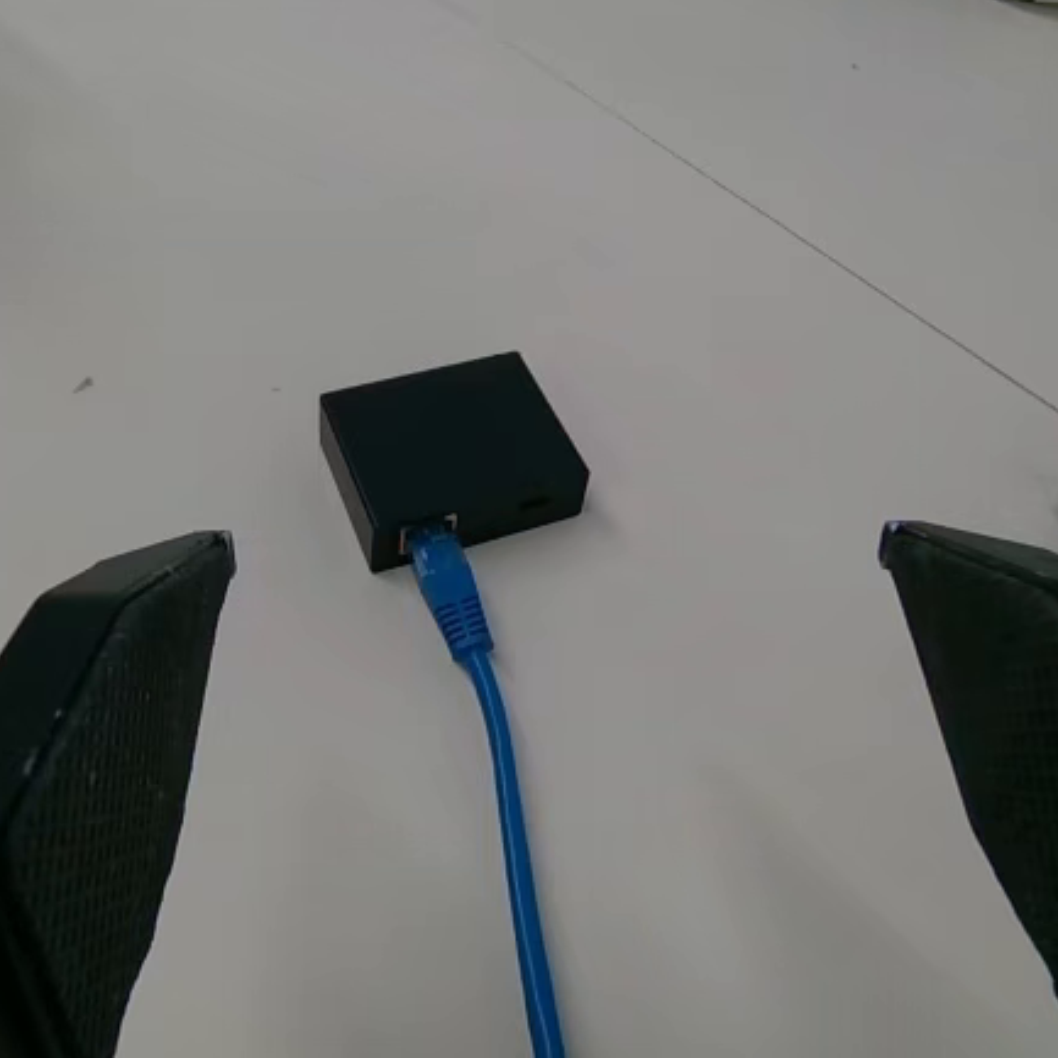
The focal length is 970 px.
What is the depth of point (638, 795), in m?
0.183
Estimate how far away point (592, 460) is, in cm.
24.5
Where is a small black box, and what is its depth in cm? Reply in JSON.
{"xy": [463, 445], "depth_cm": 22.8}
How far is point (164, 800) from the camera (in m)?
0.080
